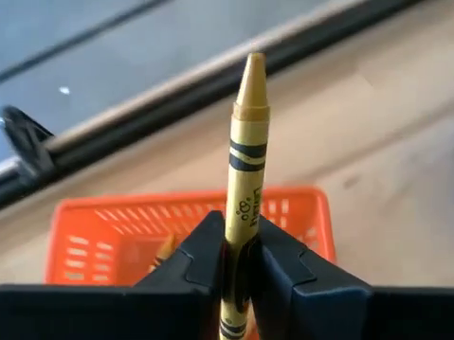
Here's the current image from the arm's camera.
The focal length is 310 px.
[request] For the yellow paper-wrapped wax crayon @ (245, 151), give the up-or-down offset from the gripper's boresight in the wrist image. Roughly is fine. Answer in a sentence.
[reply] Move 4 centimeters up.
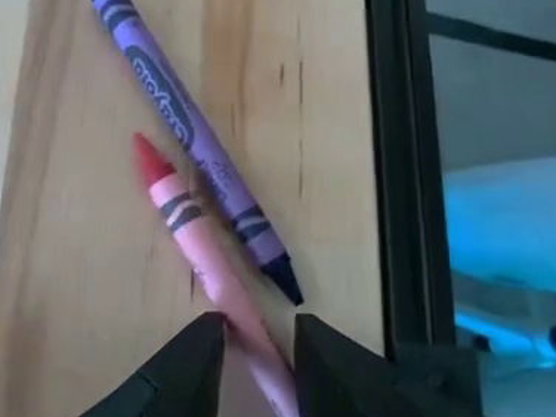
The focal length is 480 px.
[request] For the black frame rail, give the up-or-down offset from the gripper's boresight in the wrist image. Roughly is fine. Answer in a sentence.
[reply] Move 3 centimeters up.
